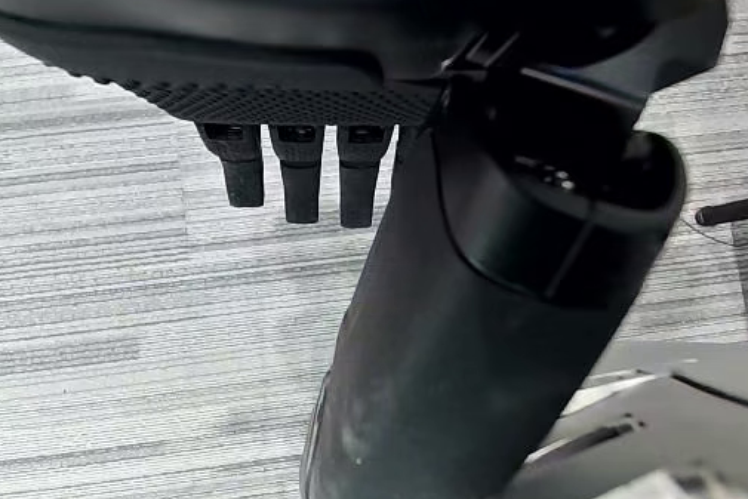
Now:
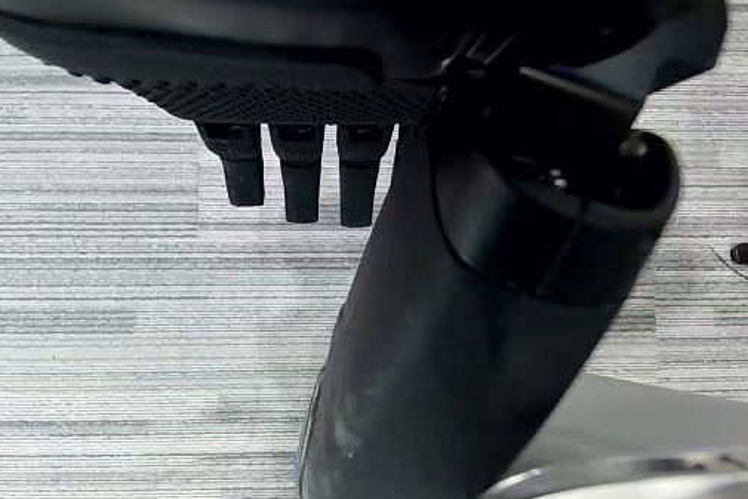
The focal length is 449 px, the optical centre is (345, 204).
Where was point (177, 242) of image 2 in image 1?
[170, 266]
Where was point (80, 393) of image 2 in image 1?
[94, 422]
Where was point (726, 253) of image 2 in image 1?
[691, 218]
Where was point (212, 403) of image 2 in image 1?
[222, 417]
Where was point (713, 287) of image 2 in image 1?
[683, 251]
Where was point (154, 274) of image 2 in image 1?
[152, 300]
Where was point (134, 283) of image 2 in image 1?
[133, 311]
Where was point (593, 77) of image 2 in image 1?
on the gripper
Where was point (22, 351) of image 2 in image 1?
[33, 389]
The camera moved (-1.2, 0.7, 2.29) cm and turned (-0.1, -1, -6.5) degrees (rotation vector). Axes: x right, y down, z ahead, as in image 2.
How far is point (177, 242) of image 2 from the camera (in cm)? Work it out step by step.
Same point in image 1: (170, 266)
Lens distortion: small
With the camera's turn undone = (170, 266) rotated by (0.1, 1, 6.5) degrees = (173, 245)
Parallax in x = 173 - 177 = -4 px, too small to triangulate
Depth ≈ 52.0 cm
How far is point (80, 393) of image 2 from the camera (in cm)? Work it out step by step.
Same point in image 1: (94, 422)
Lens distortion: small
With the camera's turn undone = (94, 422) rotated by (0.1, 1, 6.5) degrees = (82, 390)
Parallax in y = 390 - 393 = -3 px, too small to triangulate
Depth ≈ 50.6 cm
